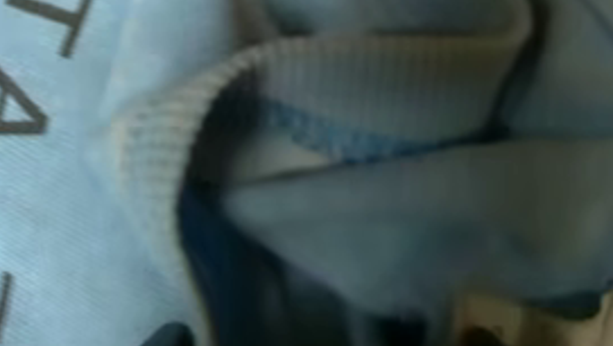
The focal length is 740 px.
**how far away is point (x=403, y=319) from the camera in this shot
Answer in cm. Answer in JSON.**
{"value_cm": 10.0}

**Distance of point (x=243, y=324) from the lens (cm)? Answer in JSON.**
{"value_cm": 10.1}

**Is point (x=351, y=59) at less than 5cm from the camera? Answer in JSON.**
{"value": false}

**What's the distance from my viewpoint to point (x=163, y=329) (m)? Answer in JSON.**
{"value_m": 0.092}

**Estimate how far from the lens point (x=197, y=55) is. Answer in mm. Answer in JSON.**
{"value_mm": 98}

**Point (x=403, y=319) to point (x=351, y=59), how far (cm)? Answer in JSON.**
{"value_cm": 3.5}

